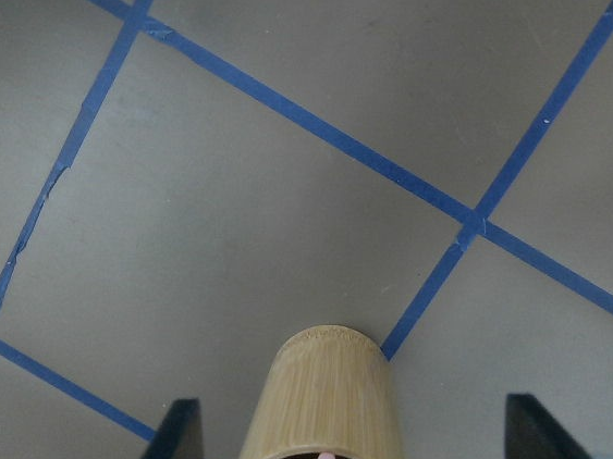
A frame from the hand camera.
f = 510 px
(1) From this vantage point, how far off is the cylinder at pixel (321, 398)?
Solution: 23.7 centimeters
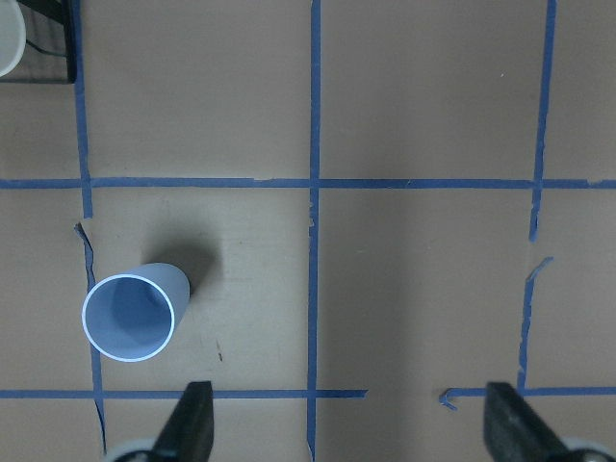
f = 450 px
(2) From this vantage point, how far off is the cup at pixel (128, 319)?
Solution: 44.3 centimeters
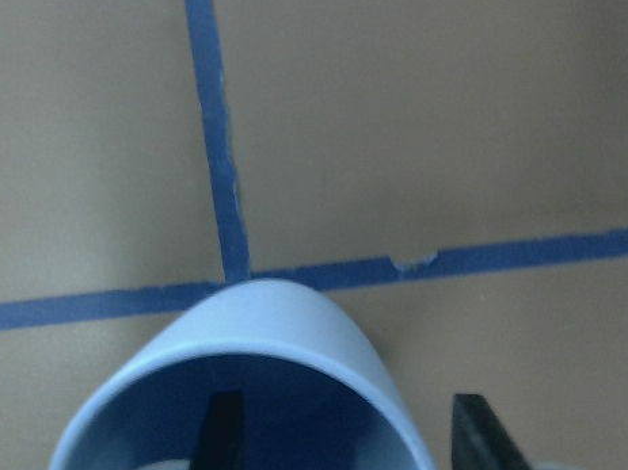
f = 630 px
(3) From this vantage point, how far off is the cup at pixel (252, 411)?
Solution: 22.9 centimeters
